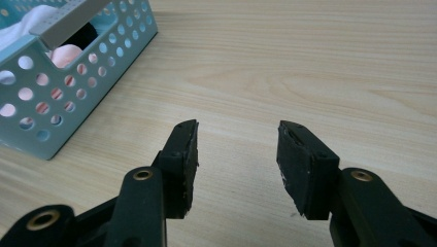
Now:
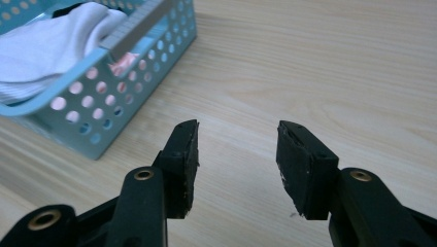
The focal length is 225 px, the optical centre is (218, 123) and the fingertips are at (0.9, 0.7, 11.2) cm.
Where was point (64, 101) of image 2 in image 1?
out of view
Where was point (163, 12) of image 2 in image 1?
[107, 1]
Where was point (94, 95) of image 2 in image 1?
[33, 87]
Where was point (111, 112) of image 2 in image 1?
[60, 107]
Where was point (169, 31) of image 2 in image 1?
[121, 24]
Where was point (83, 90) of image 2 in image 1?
[17, 80]
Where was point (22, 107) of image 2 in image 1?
out of view
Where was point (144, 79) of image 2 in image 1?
[98, 74]
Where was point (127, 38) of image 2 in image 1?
[61, 24]
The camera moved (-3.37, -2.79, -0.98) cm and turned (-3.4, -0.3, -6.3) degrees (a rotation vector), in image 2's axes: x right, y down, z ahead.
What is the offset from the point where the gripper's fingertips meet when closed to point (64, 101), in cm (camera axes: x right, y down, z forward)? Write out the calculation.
In image 1: out of view, so can't triangulate
Estimated depth ≈ 14.5 cm
Right of the camera = (x − centre x) × depth ÷ focal length = (64 − 218) × 14.5 ÷ 225 = -9.9 cm
Down from the camera = (y − centre y) × depth ÷ focal length = (101 − 123) × 14.5 ÷ 225 = -1.4 cm
From the fingertips = (right, down, depth) − fingertips = (-9.9, -1.4, 14.5) − (0.9, 0.7, 11.2) = (-10.8, -2.1, 3.3) cm
Is that point where the fingertips would close? no
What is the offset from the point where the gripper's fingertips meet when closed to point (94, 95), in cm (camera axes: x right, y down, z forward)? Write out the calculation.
In image 1: (33, 87)
Lens distortion: small
Corrected for the turn = (33, 87) rotated by (3.4, 0.3, 6.3) degrees = (38, 53)
Disparity in x = 38 − 94 = -56 px
Pixels from centre = 38 − 218 = -180 px
Depth = (focal length × move right − pixels from centre × move ahead) ÷ disparity = (225 × (-3.37) − (-180) × (-0.98)) ÷ (-56) = (-758.25 − 176.4) ÷ (-56) = -934.65 ÷ (-56) = 16.7 cm
Right of the camera = (x − centre x) × depth ÷ focal length = (94 − 218) × 16.7 ÷ 225 = -9.2 cm
Down from the camera = (y − centre y) × depth ÷ focal length = (95 − 123) × 16.7 ÷ 225 = -2.1 cm
From the fingertips = (right, down, depth) − fingertips = (-9.2, -2.1, 16.7) − (0.9, 0.7, 11.2) = (-10.1, -2.8, 5.5) cm
Is that point where the fingertips would close? no
